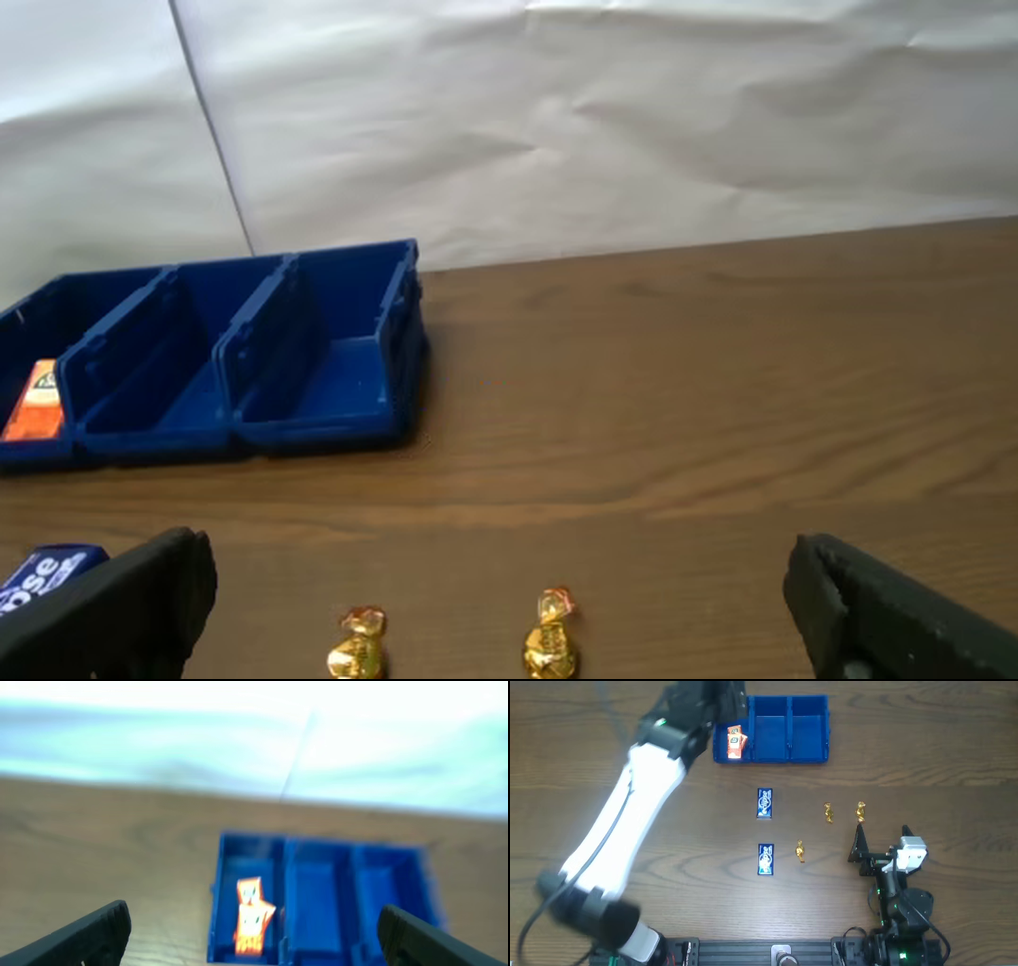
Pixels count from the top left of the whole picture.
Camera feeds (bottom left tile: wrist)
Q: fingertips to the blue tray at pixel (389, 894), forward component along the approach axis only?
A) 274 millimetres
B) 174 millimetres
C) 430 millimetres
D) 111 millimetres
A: A) 274 millimetres
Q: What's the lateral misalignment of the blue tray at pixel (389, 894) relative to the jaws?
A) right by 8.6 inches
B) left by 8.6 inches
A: A) right by 8.6 inches
